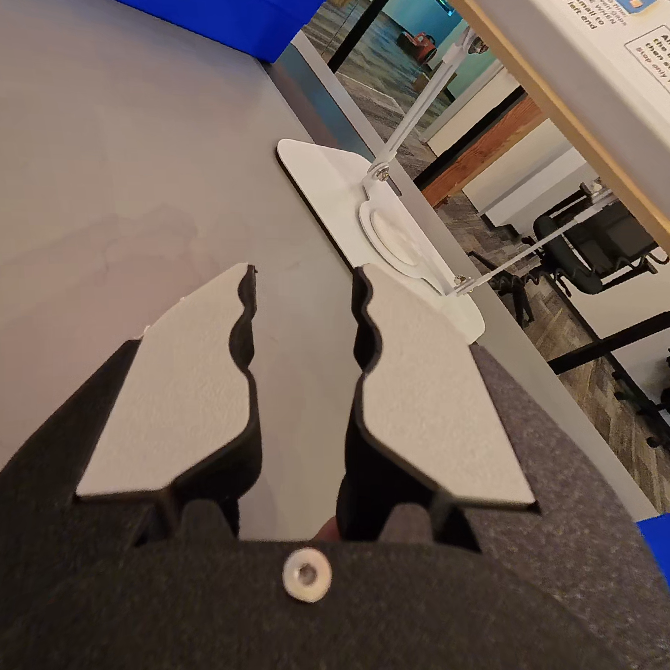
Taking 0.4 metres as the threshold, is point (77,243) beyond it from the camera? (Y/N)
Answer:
N.
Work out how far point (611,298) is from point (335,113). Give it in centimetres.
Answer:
Around 428.7 centimetres.
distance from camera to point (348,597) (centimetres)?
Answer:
Its depth is about 5.1 centimetres.
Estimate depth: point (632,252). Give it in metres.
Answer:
Approximately 2.451 metres.
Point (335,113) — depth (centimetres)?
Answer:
I'd say 44.9 centimetres.
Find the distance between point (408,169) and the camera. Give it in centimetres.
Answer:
Its depth is about 309.9 centimetres.
